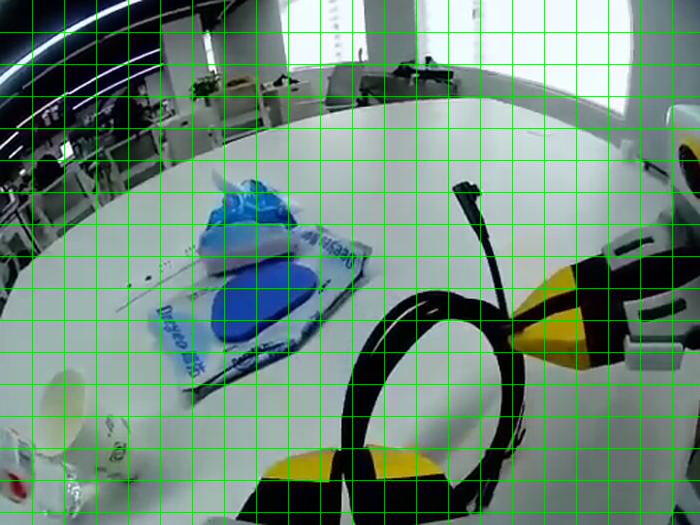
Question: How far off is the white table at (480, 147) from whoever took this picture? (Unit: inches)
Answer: 25.7

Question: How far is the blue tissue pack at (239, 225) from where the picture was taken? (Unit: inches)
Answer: 11.7

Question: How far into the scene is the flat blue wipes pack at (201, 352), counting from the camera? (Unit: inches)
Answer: 9.2

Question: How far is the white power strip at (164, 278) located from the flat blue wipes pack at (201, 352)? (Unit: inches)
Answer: 6.8

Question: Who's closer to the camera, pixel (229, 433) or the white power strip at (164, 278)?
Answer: pixel (229, 433)

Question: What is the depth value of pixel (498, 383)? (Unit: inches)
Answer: 7.9

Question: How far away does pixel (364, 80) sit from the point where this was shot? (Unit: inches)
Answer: 93.4

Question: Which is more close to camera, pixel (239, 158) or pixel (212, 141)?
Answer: pixel (239, 158)

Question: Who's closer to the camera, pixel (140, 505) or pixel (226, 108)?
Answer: pixel (140, 505)

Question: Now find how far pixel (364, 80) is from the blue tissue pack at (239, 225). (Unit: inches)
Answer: 104.3

